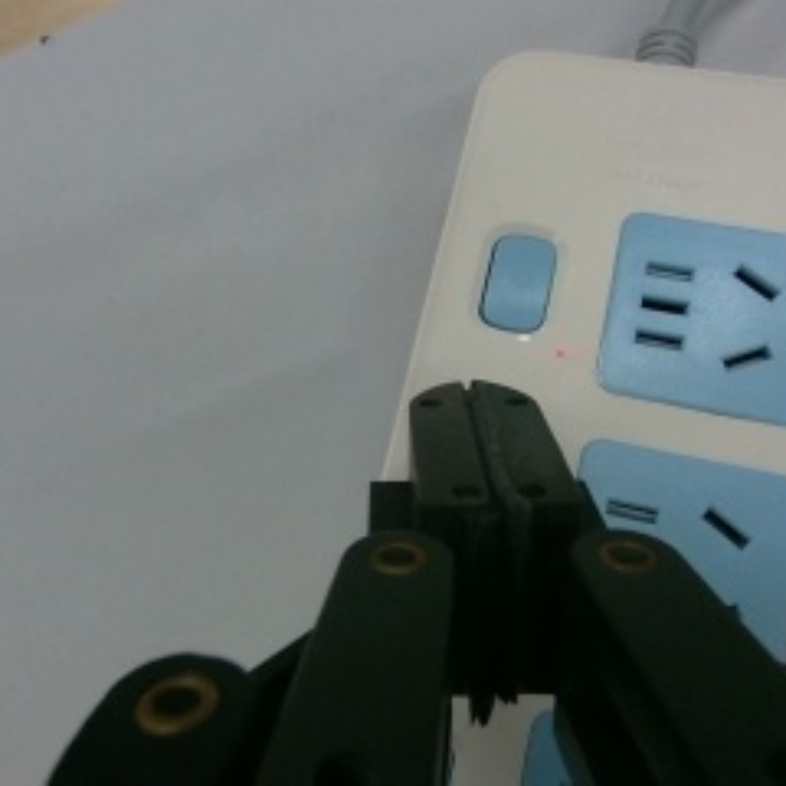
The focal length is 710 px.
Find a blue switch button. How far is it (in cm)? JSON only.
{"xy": [519, 283], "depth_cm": 12.5}
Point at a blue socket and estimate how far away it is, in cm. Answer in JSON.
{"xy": [712, 316], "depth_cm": 11.9}
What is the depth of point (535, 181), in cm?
13.0
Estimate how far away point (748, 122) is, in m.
0.129
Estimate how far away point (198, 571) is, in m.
0.147
